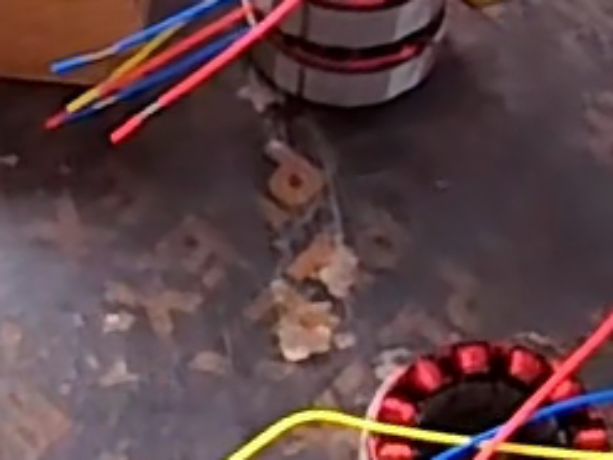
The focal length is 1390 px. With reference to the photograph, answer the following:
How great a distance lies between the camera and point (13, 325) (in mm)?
539

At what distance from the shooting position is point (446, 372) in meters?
0.507

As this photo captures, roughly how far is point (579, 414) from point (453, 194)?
0.405 ft

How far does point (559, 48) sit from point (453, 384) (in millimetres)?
195

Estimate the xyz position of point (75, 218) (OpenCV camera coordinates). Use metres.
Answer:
(-0.095, -0.005, 0.569)

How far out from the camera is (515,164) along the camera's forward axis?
0.600 metres

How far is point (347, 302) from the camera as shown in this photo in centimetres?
55.5

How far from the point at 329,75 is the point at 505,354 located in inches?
5.81

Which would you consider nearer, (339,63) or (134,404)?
(134,404)

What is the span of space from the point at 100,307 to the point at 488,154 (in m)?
0.179

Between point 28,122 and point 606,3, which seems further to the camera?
point 606,3

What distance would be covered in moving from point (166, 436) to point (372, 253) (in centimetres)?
11.7

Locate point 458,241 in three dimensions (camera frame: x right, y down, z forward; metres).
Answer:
(0.062, 0.005, 0.577)

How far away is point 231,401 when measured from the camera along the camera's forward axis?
0.527m

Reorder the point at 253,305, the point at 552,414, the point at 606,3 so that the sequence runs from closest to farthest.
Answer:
the point at 552,414
the point at 253,305
the point at 606,3

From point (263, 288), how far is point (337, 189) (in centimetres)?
5.8

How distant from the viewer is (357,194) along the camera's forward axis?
585 mm

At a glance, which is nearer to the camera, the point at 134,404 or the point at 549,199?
the point at 134,404

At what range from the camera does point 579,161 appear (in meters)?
0.603

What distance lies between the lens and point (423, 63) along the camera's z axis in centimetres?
61.2

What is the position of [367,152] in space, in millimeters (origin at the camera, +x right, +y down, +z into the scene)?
(25, -33, 597)

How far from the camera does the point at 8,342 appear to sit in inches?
21.05

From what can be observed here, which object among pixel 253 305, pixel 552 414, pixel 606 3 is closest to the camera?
pixel 552 414
